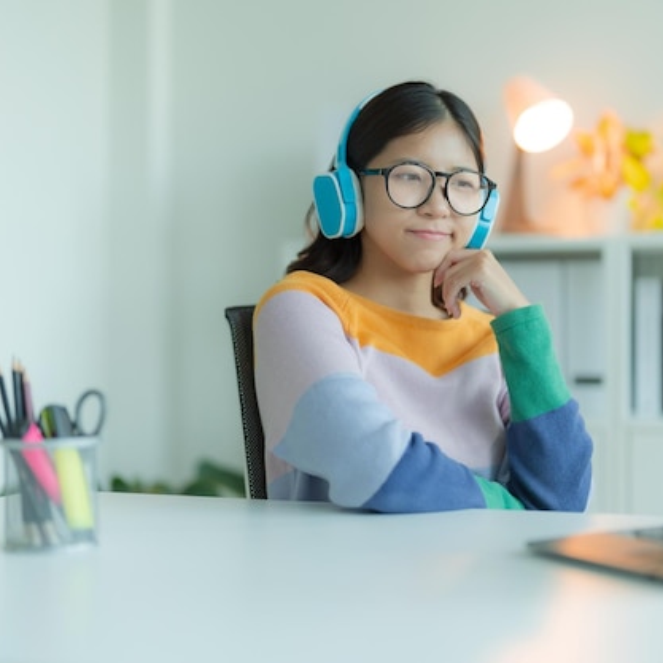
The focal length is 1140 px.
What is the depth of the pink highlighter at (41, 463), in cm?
94.3
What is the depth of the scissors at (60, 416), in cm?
97.8
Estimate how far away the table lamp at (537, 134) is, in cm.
283.8
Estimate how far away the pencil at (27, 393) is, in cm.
98.7
